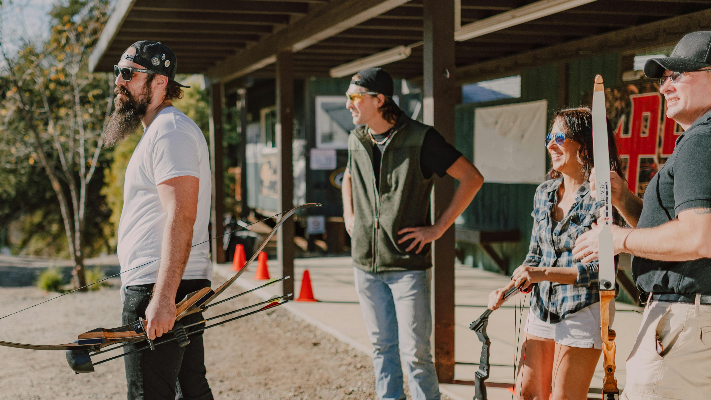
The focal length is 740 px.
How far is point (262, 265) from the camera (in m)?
9.672
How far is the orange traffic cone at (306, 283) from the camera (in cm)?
844.5
